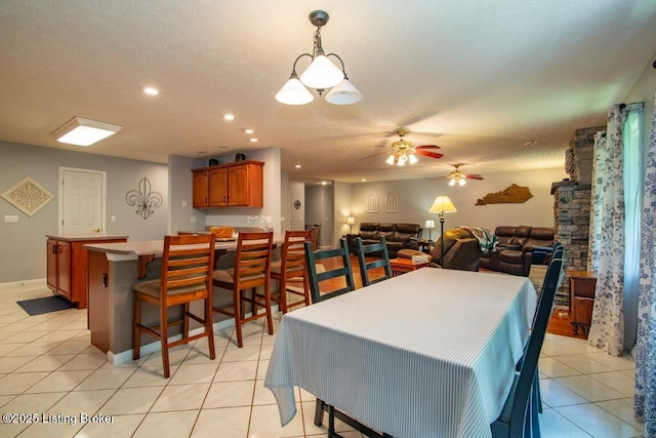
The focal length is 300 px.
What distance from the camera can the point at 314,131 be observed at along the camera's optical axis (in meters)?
4.02

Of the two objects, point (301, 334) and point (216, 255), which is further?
point (216, 255)

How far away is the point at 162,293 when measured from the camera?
84.5 inches

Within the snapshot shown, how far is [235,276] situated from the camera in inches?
105

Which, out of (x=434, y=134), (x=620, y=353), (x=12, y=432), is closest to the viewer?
(x=12, y=432)

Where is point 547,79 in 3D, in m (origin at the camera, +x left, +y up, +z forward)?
(-1.83, 1.16, 2.53)

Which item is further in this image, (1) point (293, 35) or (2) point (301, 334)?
(1) point (293, 35)

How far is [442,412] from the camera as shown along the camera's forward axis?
2.89ft

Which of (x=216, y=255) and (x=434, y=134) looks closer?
(x=216, y=255)

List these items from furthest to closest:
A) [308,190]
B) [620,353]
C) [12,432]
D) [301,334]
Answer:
[308,190]
[620,353]
[12,432]
[301,334]

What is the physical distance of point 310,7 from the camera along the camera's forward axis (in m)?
1.64

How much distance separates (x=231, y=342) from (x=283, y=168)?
16.1ft

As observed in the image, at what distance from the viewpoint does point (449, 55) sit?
2.15 metres

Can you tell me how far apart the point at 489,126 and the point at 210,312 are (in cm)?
382

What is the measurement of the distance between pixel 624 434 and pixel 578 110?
3039 mm

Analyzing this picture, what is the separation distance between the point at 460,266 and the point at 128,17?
15.6ft

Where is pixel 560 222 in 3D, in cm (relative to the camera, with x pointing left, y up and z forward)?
(-299, -4, 391)

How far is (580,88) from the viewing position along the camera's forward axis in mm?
2721

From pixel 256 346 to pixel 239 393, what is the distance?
735 millimetres

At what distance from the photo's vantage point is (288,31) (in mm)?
1861

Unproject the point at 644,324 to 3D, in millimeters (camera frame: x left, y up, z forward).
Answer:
(-1797, -600, 1726)

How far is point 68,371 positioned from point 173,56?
2.44m

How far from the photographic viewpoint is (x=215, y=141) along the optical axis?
4.49 meters
